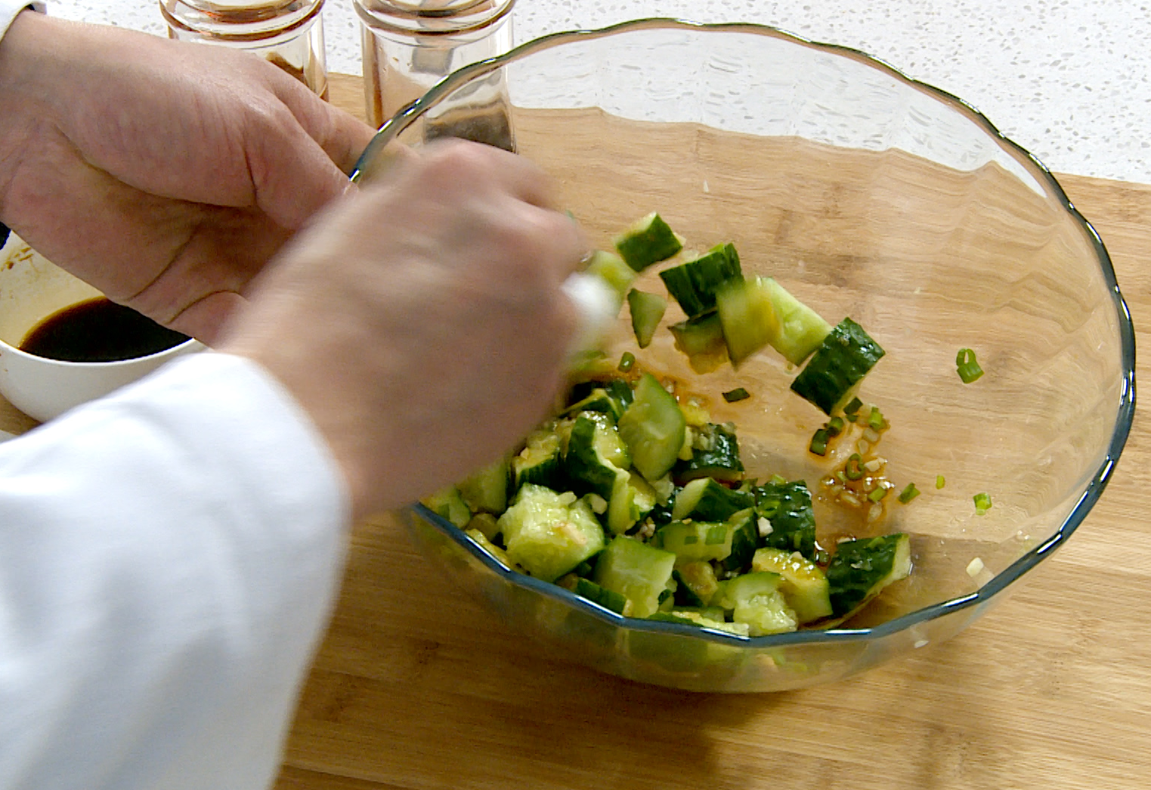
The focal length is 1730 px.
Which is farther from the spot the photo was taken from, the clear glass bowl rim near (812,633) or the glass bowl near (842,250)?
The glass bowl
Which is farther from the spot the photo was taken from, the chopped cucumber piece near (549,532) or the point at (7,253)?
The point at (7,253)
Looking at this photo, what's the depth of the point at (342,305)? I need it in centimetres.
42.4 centimetres
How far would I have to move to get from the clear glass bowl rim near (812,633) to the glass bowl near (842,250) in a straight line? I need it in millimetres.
218 millimetres
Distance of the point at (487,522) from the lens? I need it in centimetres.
54.4 centimetres
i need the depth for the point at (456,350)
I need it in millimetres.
439 millimetres
